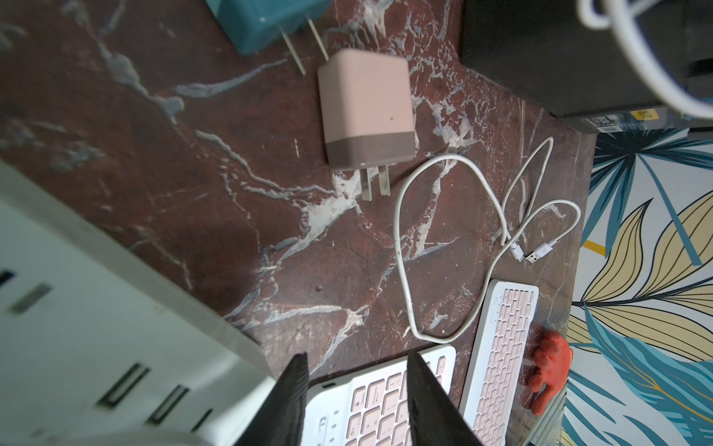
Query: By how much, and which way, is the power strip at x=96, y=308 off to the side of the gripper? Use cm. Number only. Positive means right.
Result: -6.9
